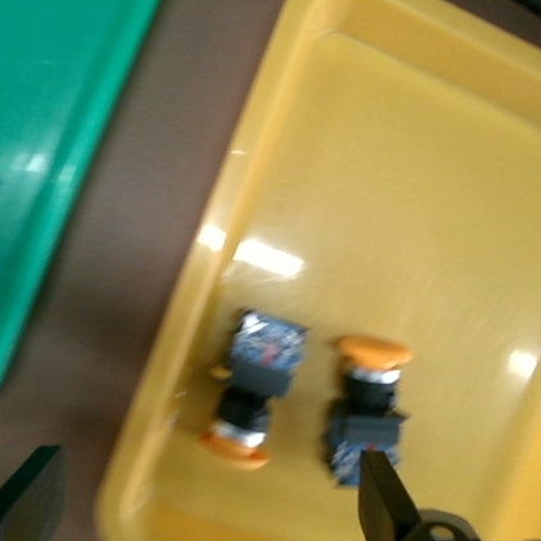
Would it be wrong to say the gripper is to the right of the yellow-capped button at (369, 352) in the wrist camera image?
yes

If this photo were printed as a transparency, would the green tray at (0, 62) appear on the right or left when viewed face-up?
left

